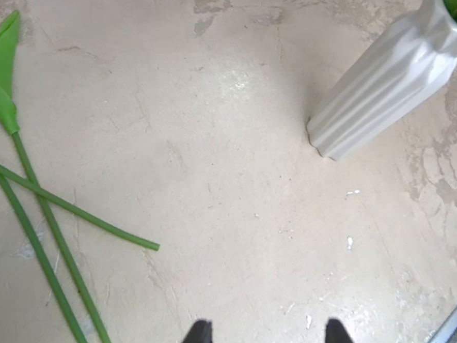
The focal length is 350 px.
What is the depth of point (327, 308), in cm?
30.5
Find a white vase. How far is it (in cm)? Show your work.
Pixel: (406, 65)
Edges: (369, 47), (419, 103)
Span in pixels = √((419 − 369)² + (103 − 47)²) = 75 px
Actual span ≈ 5.6 cm
Depth = focal length × actual span / span in pixels = 350 × 5.6 / 75 = 26.1 cm
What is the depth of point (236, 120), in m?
0.349
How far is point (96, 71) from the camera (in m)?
0.319
